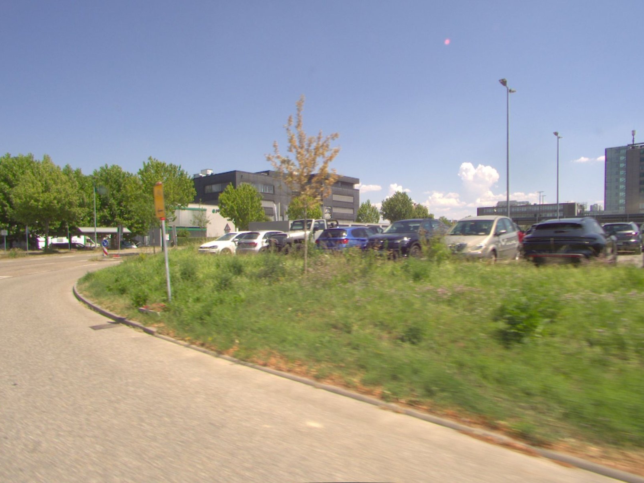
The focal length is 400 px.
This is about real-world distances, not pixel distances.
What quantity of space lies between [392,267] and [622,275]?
196 inches

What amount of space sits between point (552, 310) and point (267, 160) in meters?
7.47

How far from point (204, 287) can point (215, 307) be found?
2896mm

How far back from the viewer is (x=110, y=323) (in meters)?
8.25

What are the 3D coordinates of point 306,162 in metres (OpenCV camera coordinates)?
(-0.34, -1.79, 9.40)

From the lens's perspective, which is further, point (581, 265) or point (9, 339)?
point (581, 265)

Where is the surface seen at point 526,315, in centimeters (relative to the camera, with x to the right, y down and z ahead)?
(254, 89, 474)

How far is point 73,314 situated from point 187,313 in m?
4.06

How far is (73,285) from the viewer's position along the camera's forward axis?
16.5 metres

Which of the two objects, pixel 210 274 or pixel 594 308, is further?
pixel 210 274

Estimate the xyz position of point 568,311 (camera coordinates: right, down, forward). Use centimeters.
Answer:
(371, 101, 571)

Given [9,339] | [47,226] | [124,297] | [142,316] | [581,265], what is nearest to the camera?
[9,339]

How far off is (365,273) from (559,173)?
36.5 metres

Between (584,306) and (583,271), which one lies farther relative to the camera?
(583,271)

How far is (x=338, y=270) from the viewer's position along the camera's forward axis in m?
9.42

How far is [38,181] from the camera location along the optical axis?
4017 cm

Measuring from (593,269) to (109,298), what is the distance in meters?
11.7

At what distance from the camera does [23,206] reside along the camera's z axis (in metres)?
39.3

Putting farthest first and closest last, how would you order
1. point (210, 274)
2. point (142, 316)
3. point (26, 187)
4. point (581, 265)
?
point (26, 187) → point (210, 274) → point (581, 265) → point (142, 316)

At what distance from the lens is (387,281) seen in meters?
9.18

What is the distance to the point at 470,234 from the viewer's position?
38.2 ft

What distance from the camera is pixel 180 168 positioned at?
42.6m

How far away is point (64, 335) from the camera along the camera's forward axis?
7.15 metres
